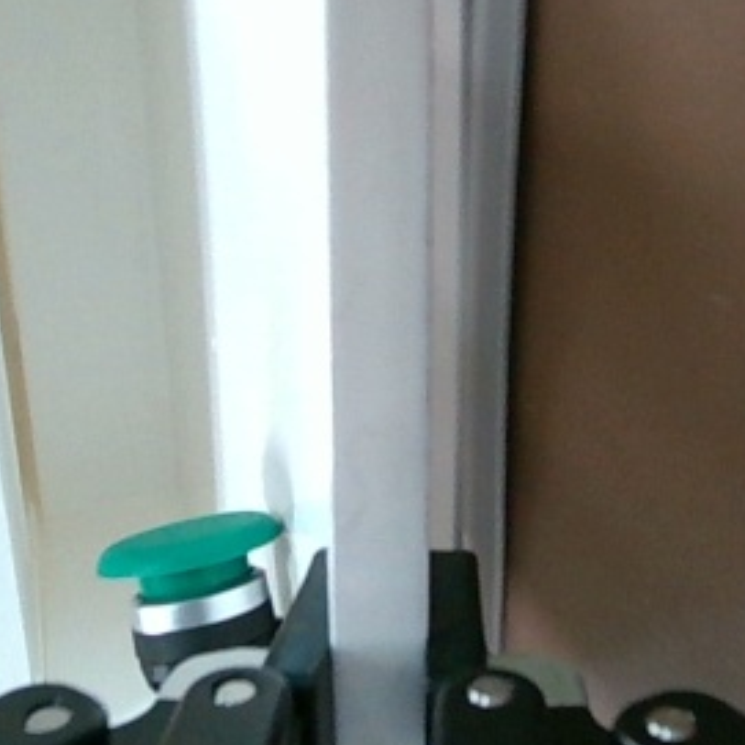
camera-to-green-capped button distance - 19.7 centimetres.
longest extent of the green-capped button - 3.2 centimetres.
